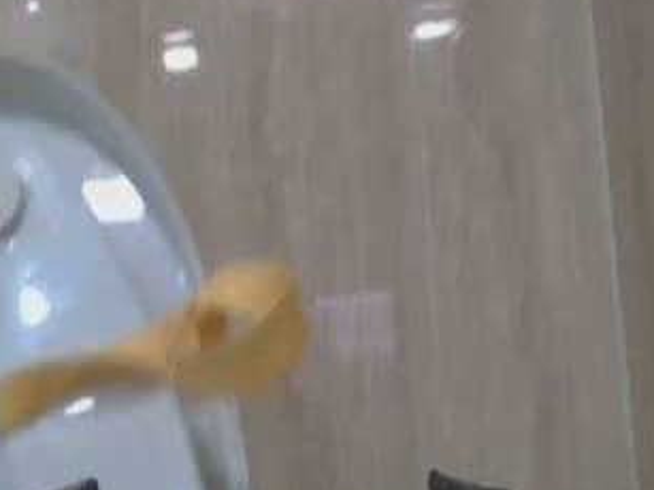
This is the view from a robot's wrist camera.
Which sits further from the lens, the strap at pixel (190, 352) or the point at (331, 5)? The point at (331, 5).
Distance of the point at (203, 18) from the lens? 66.3cm.
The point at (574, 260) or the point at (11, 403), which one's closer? The point at (11, 403).
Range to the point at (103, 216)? 32.6cm.
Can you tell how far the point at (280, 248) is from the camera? 63.3cm.
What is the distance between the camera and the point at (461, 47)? 65.4cm.
